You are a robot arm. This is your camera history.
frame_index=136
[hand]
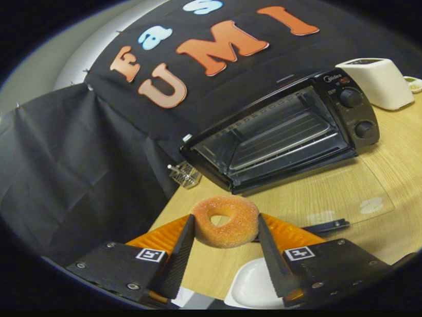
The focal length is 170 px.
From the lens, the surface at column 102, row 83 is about 77.6cm away.
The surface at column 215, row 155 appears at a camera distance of 42.4cm.
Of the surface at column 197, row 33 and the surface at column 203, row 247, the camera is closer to the surface at column 203, row 247.
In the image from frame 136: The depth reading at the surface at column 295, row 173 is 30.3cm.
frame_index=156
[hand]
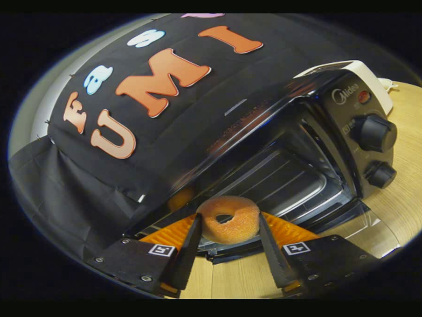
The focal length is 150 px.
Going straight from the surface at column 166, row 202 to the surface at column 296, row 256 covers 12.2cm.
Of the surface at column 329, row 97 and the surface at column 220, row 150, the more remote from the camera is the surface at column 220, row 150.
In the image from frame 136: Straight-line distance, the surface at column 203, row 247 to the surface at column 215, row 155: 26.8cm.
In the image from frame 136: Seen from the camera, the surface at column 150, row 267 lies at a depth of 5.9cm.
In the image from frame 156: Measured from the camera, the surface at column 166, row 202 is 13.7cm away.
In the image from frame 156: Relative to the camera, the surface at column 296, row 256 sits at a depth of 5.4cm.
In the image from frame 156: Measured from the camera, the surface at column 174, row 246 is 8.8cm away.
